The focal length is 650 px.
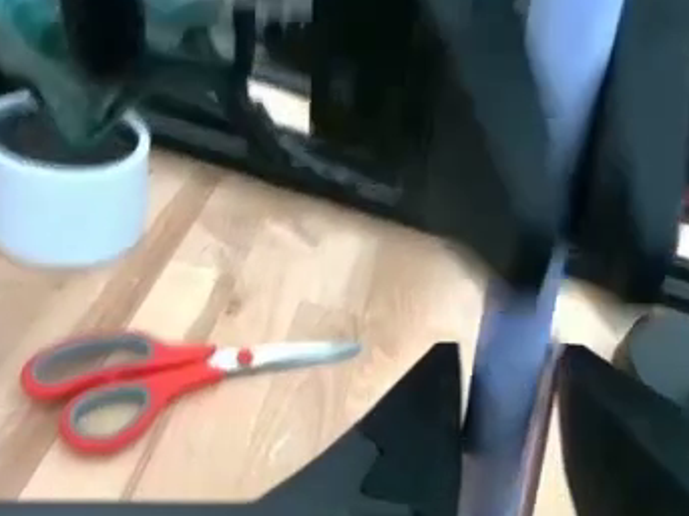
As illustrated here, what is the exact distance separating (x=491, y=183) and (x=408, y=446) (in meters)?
0.033

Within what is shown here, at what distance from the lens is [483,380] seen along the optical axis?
9.7 cm

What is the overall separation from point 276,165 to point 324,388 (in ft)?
0.729

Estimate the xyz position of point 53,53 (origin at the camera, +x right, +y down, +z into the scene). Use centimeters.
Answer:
(-14.8, -10.6, 36.0)

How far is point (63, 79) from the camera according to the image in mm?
375

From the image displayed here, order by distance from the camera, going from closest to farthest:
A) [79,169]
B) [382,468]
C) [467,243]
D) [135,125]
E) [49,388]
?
[382,468]
[467,243]
[49,388]
[79,169]
[135,125]

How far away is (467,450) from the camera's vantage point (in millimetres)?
102

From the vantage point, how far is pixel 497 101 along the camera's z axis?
8.1cm

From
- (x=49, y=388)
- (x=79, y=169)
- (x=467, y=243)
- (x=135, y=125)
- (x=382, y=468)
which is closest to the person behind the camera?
(x=382, y=468)

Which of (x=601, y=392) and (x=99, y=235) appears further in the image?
(x=99, y=235)

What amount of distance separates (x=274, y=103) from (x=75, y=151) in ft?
0.916

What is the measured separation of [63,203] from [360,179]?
243 millimetres

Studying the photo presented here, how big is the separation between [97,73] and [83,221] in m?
0.298

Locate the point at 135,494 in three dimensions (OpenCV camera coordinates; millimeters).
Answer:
(-102, 118, 340)

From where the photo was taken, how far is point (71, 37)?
0.145 meters

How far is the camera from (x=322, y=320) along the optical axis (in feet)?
1.523

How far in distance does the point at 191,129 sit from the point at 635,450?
0.552 meters

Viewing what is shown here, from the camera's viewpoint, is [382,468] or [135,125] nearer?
[382,468]

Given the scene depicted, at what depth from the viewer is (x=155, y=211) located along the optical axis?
0.511 meters

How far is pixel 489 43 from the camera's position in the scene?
0.286ft

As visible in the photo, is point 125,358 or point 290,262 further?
point 290,262

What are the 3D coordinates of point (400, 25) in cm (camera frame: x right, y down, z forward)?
(1.1, -4.5, 12.5)

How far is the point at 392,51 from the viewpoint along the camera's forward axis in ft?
0.420
